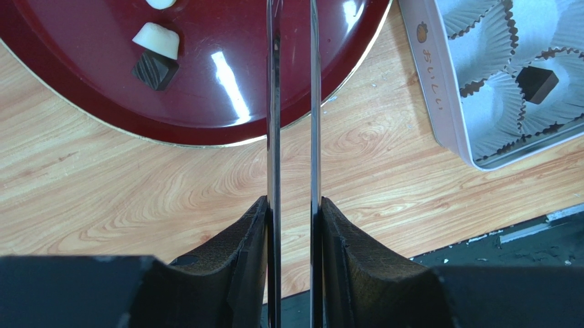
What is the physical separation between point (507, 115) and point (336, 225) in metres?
0.24

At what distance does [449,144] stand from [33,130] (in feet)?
1.22

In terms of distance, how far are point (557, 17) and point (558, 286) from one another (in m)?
0.30

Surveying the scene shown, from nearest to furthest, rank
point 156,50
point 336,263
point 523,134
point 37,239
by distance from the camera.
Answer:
1. point 336,263
2. point 156,50
3. point 523,134
4. point 37,239

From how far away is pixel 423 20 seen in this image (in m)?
0.21

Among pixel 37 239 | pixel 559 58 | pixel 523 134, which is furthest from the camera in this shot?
pixel 37 239

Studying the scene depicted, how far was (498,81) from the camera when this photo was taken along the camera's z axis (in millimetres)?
245

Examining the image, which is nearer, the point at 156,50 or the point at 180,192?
the point at 156,50

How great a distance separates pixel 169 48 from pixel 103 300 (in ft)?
0.74

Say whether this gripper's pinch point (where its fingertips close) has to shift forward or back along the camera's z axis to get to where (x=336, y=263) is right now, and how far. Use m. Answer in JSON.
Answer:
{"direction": "back", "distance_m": 0.066}

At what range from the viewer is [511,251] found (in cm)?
35.0

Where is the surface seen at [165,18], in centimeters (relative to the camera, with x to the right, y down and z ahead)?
(-10.2, -11.7, 23.1)

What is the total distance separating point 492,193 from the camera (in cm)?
31.7

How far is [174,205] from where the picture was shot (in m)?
0.30

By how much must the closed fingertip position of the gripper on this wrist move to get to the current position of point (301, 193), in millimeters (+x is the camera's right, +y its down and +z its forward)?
(6, 8, 156)

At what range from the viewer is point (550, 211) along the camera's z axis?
0.33m

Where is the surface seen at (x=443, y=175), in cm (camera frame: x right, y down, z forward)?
(15.3, 0.8, 30.5)

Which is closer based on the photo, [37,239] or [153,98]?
[153,98]

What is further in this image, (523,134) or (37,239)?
(37,239)

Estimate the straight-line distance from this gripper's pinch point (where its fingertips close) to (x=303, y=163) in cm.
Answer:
14.4

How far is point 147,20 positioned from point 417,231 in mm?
332

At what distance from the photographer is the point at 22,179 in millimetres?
283

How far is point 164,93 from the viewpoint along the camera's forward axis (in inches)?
10.01

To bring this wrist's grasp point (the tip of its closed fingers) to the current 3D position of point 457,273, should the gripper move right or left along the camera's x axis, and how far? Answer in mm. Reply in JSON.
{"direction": "right", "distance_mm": 19}

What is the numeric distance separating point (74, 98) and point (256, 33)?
0.503 ft

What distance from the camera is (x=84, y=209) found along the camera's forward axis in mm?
300

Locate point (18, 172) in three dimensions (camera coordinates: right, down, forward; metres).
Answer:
(-0.265, 0.005, 0.280)
